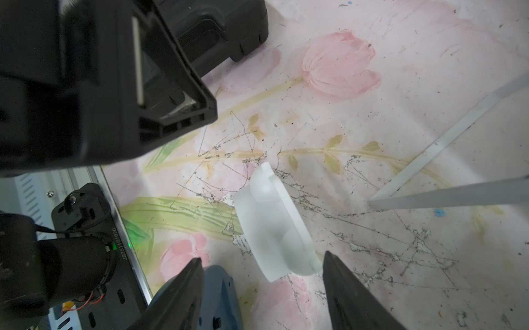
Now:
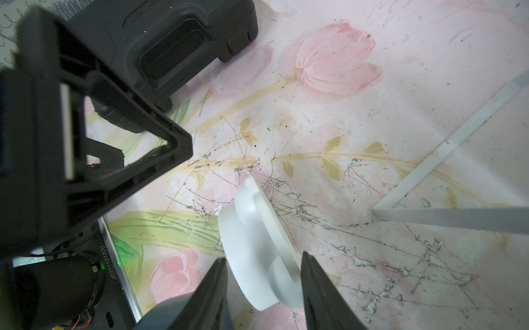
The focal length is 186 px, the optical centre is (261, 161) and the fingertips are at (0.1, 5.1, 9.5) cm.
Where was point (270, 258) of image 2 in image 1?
[283, 231]
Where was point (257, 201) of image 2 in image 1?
[273, 181]
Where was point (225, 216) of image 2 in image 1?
[240, 197]
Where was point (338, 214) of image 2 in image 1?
[337, 205]
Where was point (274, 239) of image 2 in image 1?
[291, 212]
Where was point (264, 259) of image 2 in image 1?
[276, 233]
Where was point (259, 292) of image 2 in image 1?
[270, 262]
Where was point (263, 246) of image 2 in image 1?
[276, 222]
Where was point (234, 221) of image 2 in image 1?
[248, 201]
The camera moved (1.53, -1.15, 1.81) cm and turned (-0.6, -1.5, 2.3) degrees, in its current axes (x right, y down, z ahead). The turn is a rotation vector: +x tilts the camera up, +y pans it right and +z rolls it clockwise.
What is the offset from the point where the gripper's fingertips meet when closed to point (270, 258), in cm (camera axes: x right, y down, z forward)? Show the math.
Same point in image 1: (283, 231)
Lens distortion: small
Without the rotation = (283, 231) rotated by (0.6, 1.5, -2.3) degrees = (291, 228)
Shift in y = 228 - 258 = -30 px
Pixels from centre = 228 - 161 = 67 px
Depth = (focal length * move down - pixels from centre * move ahead) / shift = (186 * (-1.15) - 67 * 1.81) / (-30) = (-213.9 - 121.27) / (-30) = -335.17 / (-30) = 11.2 cm
Right of the camera ≈ 0.5 cm
Down from the camera ≈ 5.5 cm
Offset = (right, down, depth) - fingertips = (0.5, 5.5, 11.2) - (0.1, 5.1, 9.5) = (0.4, 0.4, 1.7) cm
Between the fingers? maybe
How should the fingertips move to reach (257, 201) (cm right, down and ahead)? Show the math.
Same point in image 1: (273, 181)
Lens distortion: small
Without the rotation = (273, 181) rotated by (0.6, 1.5, -2.3) degrees = (279, 178)
Shift in y = 178 - 201 = -23 px
Pixels from centre = 178 - 161 = 17 px
Depth = (focal length * move down - pixels from centre * move ahead) / shift = (186 * (-1.15) - 17 * 1.81) / (-23) = (-213.9 - 30.77) / (-23) = -244.67 / (-23) = 10.6 cm
Right of the camera ≈ -0.3 cm
Down from the camera ≈ 2.1 cm
Offset = (right, down, depth) - fingertips = (-0.3, 2.1, 10.6) - (0.1, 5.1, 9.5) = (-0.4, -3.0, 1.1) cm
Between the fingers? no
